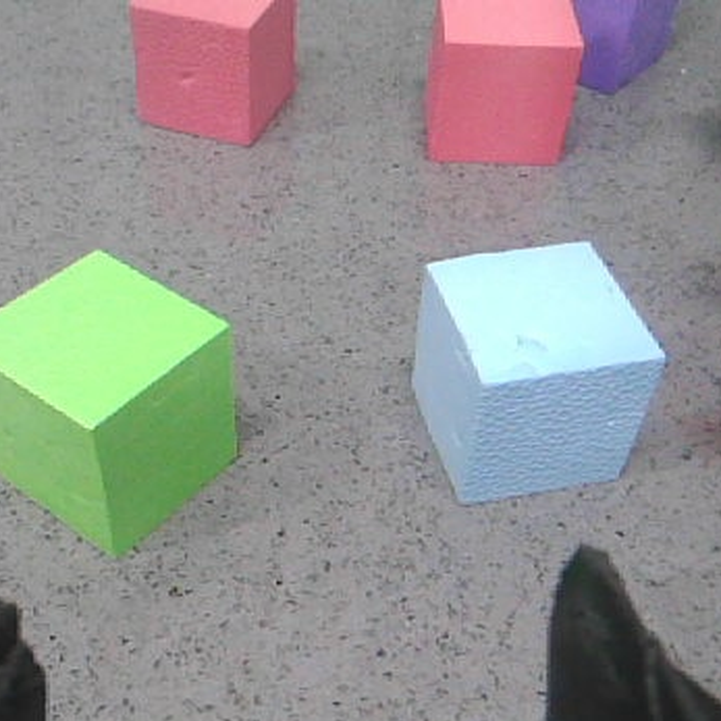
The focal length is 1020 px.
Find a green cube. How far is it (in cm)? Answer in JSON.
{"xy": [96, 375], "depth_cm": 30.0}
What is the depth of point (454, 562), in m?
0.334
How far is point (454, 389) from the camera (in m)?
0.337
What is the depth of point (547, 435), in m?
0.332
